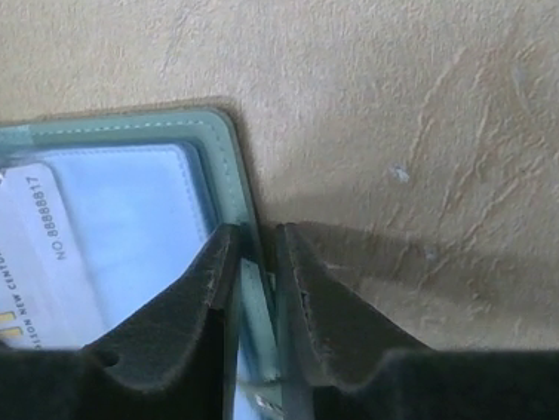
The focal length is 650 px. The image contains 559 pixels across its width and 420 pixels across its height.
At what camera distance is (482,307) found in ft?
0.471

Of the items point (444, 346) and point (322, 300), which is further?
point (444, 346)

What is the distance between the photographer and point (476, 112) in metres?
0.124

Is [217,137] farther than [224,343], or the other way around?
[217,137]

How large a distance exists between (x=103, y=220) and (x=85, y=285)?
0.072 feet

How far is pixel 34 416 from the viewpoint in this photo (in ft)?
0.108

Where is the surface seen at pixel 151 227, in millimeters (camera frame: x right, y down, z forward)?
(-31, 4, 158)

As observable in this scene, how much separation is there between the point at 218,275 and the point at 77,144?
67 mm

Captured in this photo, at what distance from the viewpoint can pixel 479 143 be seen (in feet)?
0.415

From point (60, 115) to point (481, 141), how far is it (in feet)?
0.332

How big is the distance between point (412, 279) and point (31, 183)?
0.096m

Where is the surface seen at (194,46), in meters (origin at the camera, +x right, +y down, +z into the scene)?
(-0.018, -0.036, 0.138)

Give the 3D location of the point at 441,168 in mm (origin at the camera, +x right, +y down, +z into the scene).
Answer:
(33, -9, 132)

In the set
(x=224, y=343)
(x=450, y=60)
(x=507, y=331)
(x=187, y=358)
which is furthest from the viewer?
(x=507, y=331)

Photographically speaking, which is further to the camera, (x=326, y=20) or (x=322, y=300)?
(x=326, y=20)

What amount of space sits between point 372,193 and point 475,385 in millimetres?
107

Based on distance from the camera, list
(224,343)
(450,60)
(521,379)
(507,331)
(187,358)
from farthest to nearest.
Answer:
1. (507,331)
2. (450,60)
3. (224,343)
4. (187,358)
5. (521,379)

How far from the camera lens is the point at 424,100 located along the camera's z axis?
4.97 inches

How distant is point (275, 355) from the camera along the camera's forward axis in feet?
0.539

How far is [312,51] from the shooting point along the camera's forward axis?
0.130 m

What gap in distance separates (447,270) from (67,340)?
0.349 feet

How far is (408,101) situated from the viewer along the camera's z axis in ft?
0.418

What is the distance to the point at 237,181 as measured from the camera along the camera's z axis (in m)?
0.148
